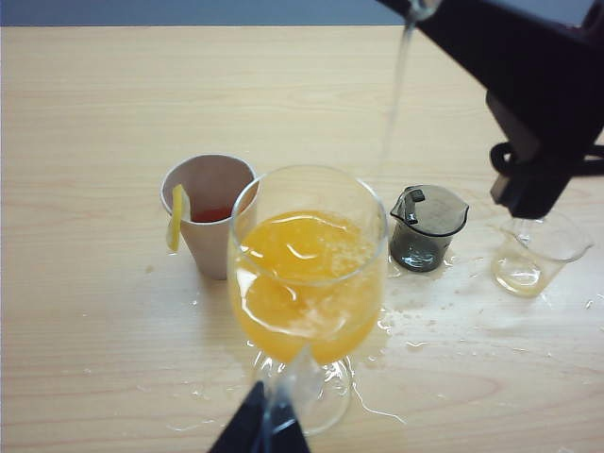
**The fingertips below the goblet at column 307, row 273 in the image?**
Yes.

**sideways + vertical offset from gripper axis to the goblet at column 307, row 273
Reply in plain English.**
The gripper should go 0.7cm to the right and 3.5cm down.

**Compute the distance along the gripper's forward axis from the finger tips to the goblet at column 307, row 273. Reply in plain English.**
Approx. 9.7cm.

